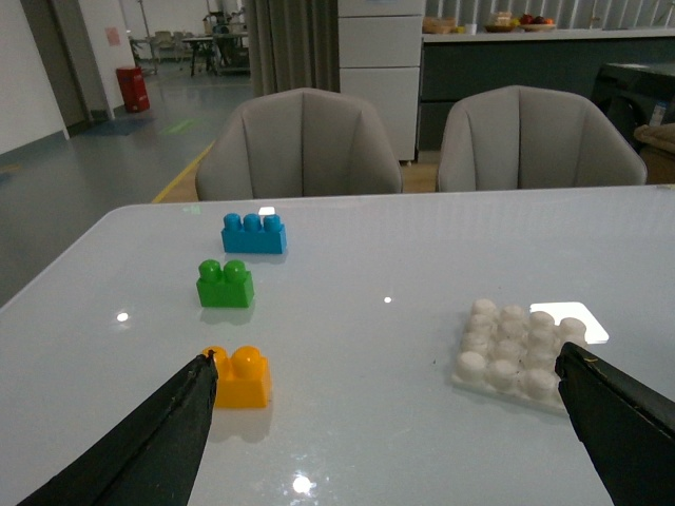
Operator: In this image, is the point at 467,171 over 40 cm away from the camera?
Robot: yes
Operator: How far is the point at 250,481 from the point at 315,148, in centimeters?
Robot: 81.4 cm
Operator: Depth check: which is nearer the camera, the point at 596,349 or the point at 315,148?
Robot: the point at 596,349
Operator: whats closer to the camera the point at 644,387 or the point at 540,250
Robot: the point at 644,387
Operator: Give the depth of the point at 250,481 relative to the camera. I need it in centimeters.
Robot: 34.5 cm
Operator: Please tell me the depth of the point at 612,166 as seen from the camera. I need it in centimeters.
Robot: 94.4 cm
